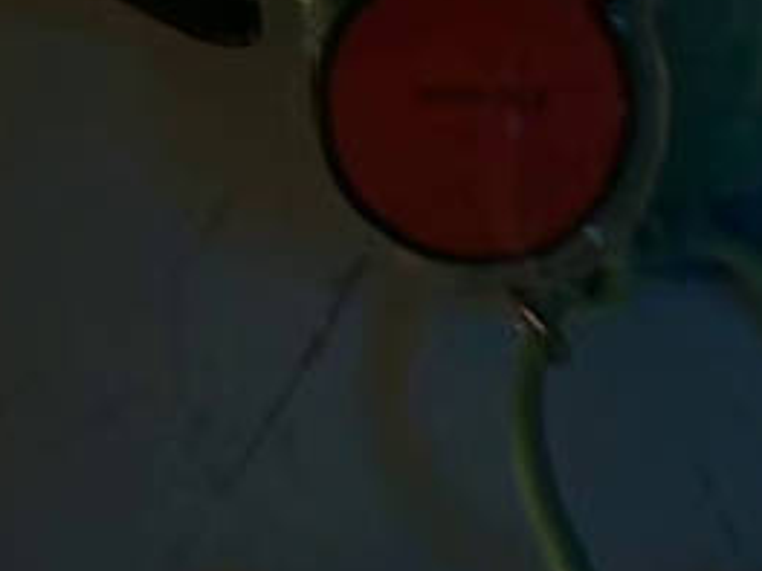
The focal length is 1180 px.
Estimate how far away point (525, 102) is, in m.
0.076
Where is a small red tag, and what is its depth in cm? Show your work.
Pixel: (473, 68)
Opposite edges: (320, 72), (630, 82)
Apparent size = sqrt((630 - 320)^2 + (82 - 72)^2) = 310 px
Real size ≈ 2.0 cm
Depth = focal length * real size / apparent size = 1180 * 2.0 / 310 = 7.6 cm
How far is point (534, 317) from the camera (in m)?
0.086
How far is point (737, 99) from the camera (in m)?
0.090
